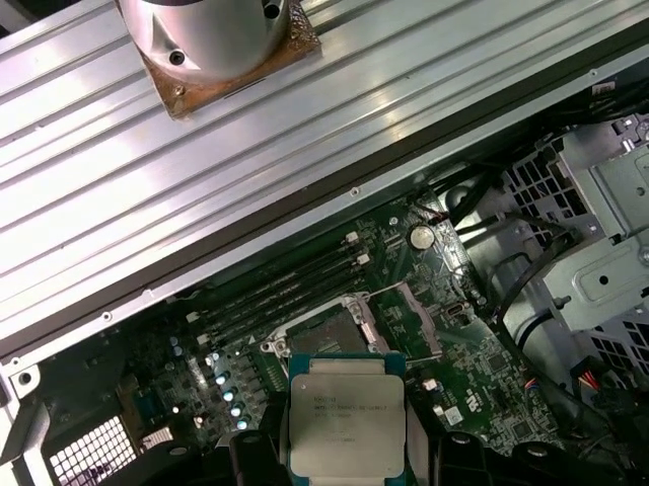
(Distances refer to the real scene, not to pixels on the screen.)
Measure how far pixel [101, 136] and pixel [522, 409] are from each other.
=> 0.454 metres.
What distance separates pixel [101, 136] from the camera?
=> 0.382 metres.
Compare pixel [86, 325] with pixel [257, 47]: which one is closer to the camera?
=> Pixel [86, 325].
